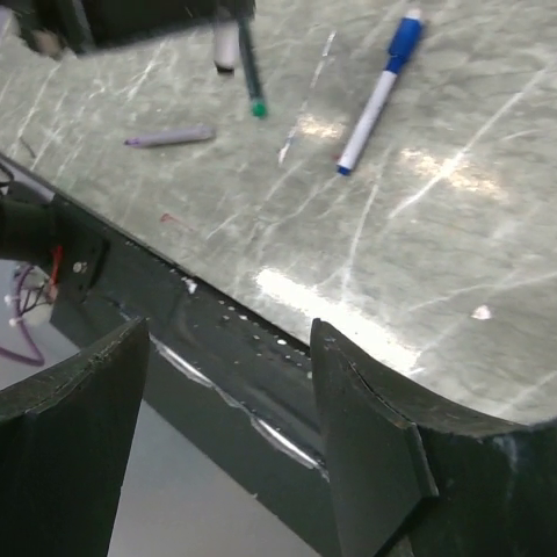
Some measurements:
Relative to the gripper in the camera image, which side does the blue cap located at 409,34 leave unoccupied, left or right?
=> left
If this photo were flipped left-to-right, would the blue cap located at 409,34 appear to the right or left of the dark green pen located at 259,107?
=> left
